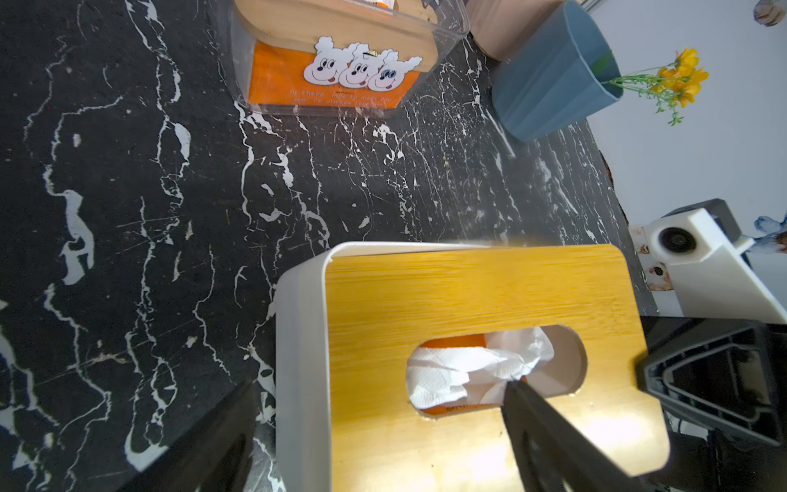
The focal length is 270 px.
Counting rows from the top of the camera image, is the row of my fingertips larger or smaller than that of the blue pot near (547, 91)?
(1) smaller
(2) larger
(2)
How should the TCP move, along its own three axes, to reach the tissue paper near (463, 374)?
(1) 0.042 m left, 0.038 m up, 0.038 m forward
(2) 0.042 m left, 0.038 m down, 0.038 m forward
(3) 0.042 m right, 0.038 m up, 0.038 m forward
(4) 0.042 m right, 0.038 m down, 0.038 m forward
(4)
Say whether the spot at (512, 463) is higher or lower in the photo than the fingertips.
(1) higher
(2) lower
(2)
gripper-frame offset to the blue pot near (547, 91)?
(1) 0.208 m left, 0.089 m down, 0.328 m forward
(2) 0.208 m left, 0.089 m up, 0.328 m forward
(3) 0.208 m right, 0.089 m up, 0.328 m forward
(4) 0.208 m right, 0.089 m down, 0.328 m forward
(3)
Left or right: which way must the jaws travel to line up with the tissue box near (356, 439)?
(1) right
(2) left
(2)
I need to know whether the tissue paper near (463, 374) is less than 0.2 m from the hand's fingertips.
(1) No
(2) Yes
(2)
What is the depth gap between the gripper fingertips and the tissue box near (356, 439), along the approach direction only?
0.007 m
